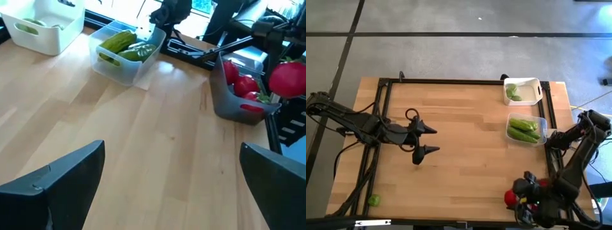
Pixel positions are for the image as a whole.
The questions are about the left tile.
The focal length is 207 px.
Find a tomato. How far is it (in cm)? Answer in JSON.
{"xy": [290, 78], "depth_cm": 35.3}
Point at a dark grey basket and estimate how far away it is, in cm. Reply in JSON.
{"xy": [232, 104], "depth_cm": 48.6}
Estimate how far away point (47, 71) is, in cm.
48.5
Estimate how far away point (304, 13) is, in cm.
32.4
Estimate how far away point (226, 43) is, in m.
0.88
